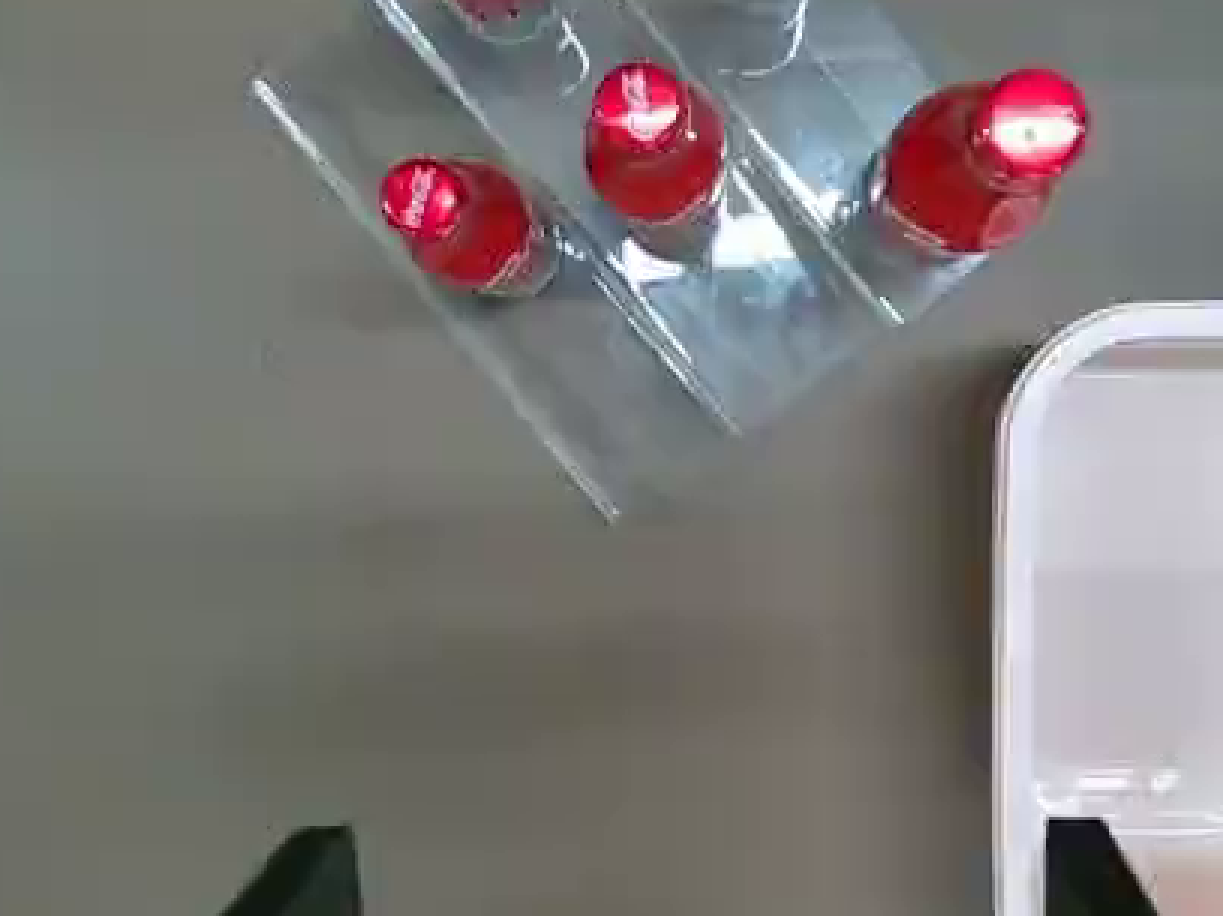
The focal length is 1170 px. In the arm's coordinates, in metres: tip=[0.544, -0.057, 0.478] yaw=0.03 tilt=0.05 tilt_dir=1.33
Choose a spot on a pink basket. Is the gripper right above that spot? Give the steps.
Pink basket: at (1020, 659)
Where the gripper would land: (751, 468)
Gap right in the image ≈ 0.115 m
Gap up in the image ≈ -0.068 m
Image right, in the arm's axes = (cos(yaw), sin(yaw)) = (cos(0.03), sin(0.03)) = (1.000, 0.030)
Image up, in the arm's axes = (-sin(yaw), cos(yaw)) = (-0.030, 1.000)
Move = gap right · image right + gap up · image up = 0.115 · (1.000, 0.030) + (-0.068) · (-0.030, 1.000) = (0.117, -0.065) m
New position = tip + move = (0.544, -0.057) + (0.117, -0.065) = (0.661, -0.122) m
Length of the move = √(0.117² + (-0.065)²) = 0.134 m
Lined up (within 0.02 m)? 0.134 ≥ 0.02, so no
